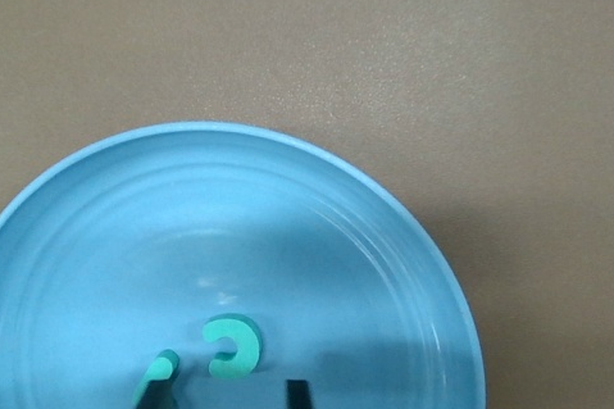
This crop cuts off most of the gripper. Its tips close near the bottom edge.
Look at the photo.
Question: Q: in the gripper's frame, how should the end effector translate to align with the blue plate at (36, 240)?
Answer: The offset is 2.9 inches left and 2.0 inches up.

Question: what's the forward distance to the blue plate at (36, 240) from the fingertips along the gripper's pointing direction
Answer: Estimated 1.1 inches.

